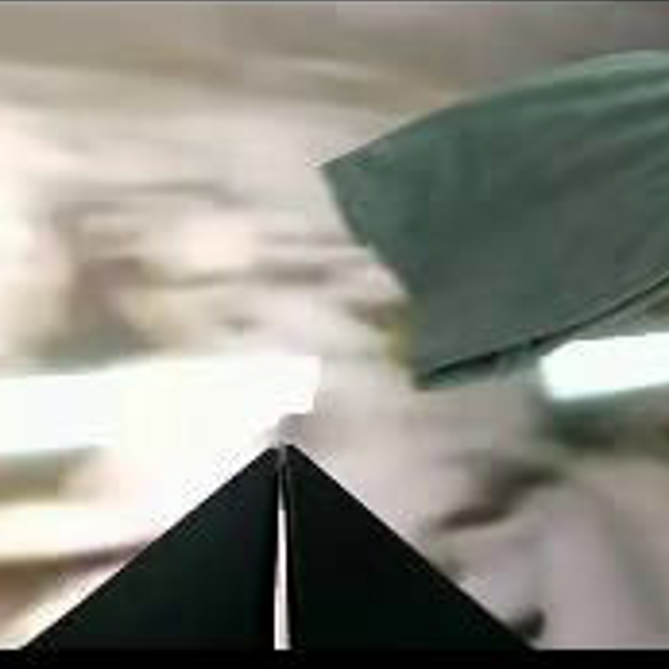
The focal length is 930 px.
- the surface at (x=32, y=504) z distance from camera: 0.48 meters
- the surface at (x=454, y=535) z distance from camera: 0.62 meters
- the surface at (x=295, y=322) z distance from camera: 0.59 meters
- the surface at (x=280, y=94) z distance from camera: 0.63 meters
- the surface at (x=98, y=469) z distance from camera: 0.50 meters
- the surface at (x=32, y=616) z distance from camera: 0.47 meters
